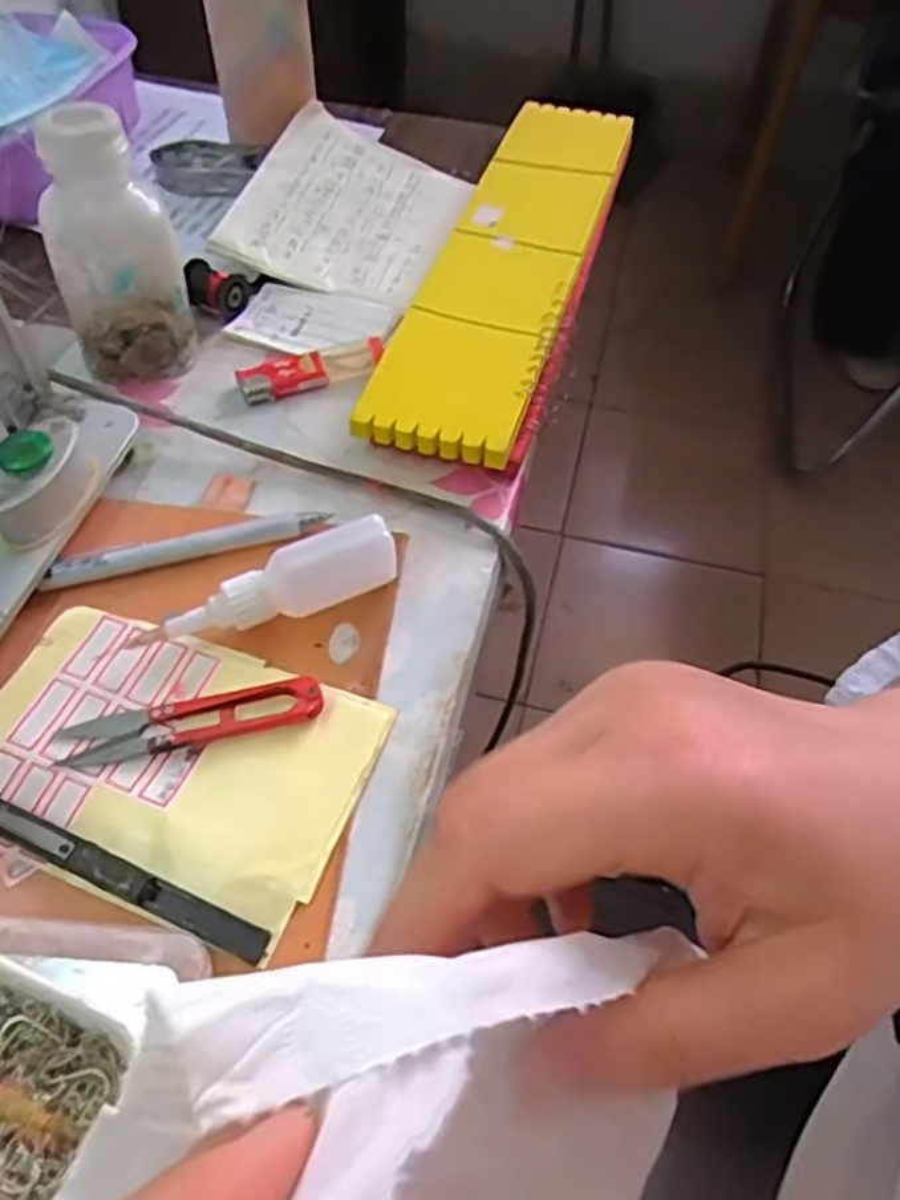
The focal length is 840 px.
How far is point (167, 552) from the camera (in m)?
0.383
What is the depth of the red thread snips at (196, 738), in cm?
33.5
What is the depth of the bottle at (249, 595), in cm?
35.7
